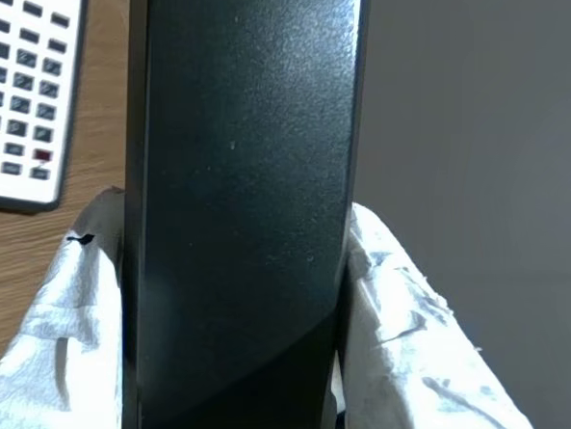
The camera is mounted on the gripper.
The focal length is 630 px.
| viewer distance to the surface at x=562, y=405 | 0.84 m |
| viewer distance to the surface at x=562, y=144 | 0.82 m |
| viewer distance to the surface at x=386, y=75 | 0.92 m |
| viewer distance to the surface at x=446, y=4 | 0.87 m |
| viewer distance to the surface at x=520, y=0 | 0.82 m |
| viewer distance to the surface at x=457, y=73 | 0.87 m |
